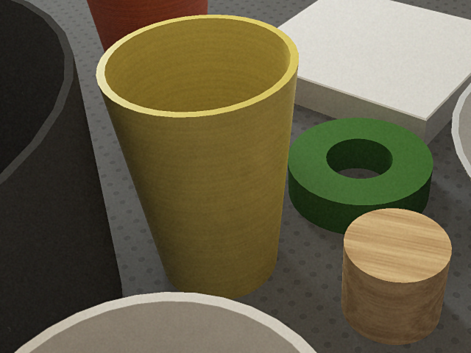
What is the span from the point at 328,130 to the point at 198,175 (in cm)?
13.1

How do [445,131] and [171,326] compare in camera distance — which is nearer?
[171,326]

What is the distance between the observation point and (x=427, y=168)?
32.8 centimetres

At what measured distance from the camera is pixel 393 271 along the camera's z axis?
0.843 feet

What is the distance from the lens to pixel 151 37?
27.8 cm

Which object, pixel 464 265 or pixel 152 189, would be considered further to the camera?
pixel 464 265

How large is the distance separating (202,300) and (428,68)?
26.8 cm

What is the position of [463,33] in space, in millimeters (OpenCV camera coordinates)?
(139, -87, 425)

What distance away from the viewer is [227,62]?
29.0cm

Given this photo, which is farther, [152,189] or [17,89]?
[17,89]

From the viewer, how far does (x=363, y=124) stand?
14.17 inches

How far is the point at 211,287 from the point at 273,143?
3.00 inches

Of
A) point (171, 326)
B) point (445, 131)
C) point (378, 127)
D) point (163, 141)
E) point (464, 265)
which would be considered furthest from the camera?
point (445, 131)

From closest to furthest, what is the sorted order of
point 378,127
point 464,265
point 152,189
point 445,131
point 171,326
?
point 171,326
point 152,189
point 464,265
point 378,127
point 445,131

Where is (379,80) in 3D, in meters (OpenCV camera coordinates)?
(0.081, -0.054, 0.390)

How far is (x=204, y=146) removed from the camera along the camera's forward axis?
0.23m

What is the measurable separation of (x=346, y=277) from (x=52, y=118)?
13.1cm

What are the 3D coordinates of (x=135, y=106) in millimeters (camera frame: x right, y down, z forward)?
(-34, -24, 233)

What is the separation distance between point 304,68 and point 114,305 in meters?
0.26

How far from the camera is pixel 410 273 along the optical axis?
25.5 centimetres

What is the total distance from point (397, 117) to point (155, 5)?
5.45 inches

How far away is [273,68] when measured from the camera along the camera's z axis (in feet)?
0.90

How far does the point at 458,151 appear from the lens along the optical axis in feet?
0.99
